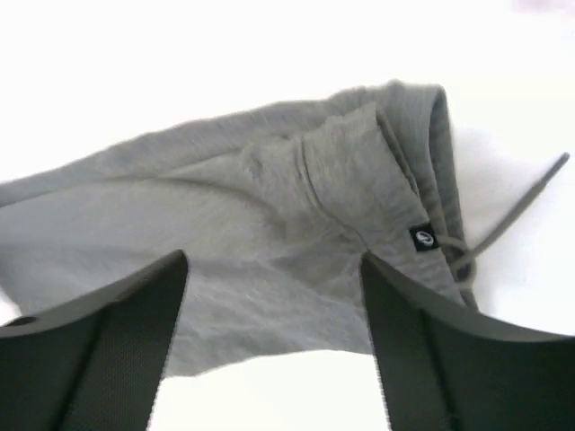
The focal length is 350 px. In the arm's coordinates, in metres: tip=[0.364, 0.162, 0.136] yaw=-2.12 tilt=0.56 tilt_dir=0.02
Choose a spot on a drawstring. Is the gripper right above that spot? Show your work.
Drawstring: pixel (530, 197)
Spot straight below the gripper: (326, 189)
Error right in the picture ≈ 0.127 m
Error up in the picture ≈ -0.002 m
Picture right, in the arm's axes = (cos(yaw), sin(yaw)) = (cos(-2.12), sin(-2.12)) = (-0.522, -0.853)
Picture up, in the arm's axes = (-sin(yaw), cos(yaw)) = (0.853, -0.522)
Move = error right · picture right + error up · picture up = 0.127 · (-0.522, -0.853) + (-0.002) · (0.853, -0.522) = (-0.068, -0.107) m
New position = tip + move = (0.364, 0.162) + (-0.068, -0.107) = (0.296, 0.055) m
Length of the move = √((-0.068)² + (-0.107)²) = 0.127 m
Lined up (within 0.02 m)? 0.127 ≥ 0.02, so no
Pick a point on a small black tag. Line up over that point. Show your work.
Small black tag: pixel (423, 238)
Spot straight below the gripper: (326, 189)
Error right in the picture ≈ 0.064 m
Error up in the picture ≈ -0.018 m
Picture right, in the arm's axes = (cos(yaw), sin(yaw)) = (cos(-2.12), sin(-2.12)) = (-0.522, -0.853)
Picture up, in the arm's axes = (-sin(yaw), cos(yaw)) = (0.853, -0.522)
Move = error right · picture right + error up · picture up = 0.064 · (-0.522, -0.853) + (-0.018) · (0.853, -0.522) = (-0.049, -0.045) m
New position = tip + move = (0.364, 0.162) + (-0.049, -0.045) = (0.315, 0.117) m
Length of the move = √((-0.049)² + (-0.045)²) = 0.067 m
Lined up to begin with (within 0.02 m)? 0.067 ≥ 0.02, so no
